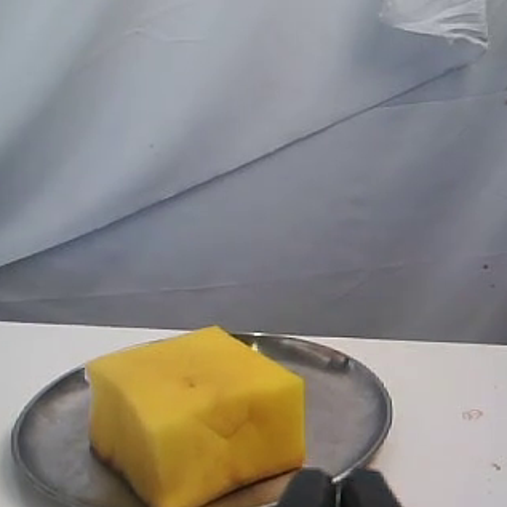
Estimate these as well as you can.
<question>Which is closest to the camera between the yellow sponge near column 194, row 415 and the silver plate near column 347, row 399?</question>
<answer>The yellow sponge</answer>
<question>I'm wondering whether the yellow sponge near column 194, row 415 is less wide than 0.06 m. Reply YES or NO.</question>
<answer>NO</answer>
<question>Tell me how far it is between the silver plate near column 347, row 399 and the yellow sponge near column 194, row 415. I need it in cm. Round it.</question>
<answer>Around 16 cm</answer>
